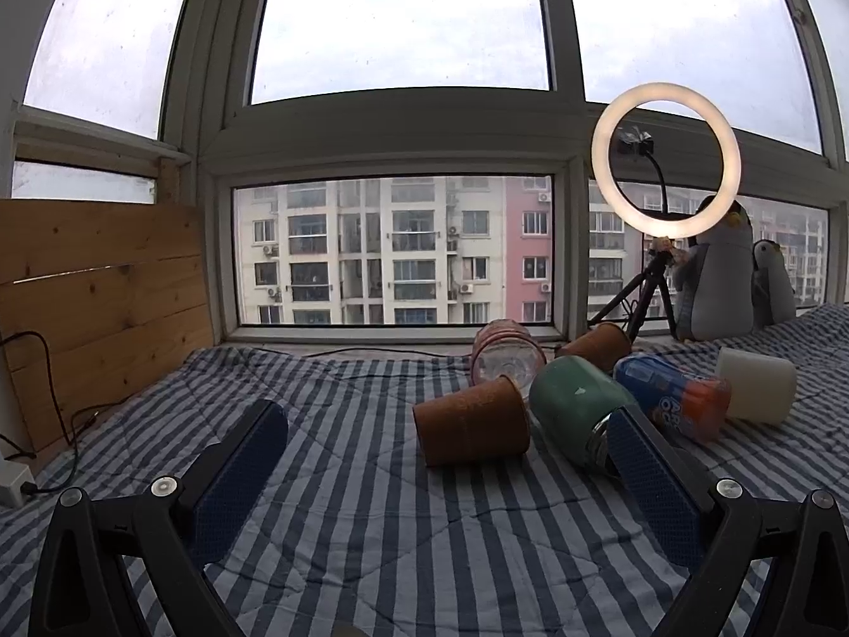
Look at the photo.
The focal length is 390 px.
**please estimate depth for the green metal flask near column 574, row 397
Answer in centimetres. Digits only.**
30.0

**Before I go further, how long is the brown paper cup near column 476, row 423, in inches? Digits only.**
3.4

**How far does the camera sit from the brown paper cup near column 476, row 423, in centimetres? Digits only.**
29.1

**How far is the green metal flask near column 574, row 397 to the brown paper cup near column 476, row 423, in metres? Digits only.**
0.084

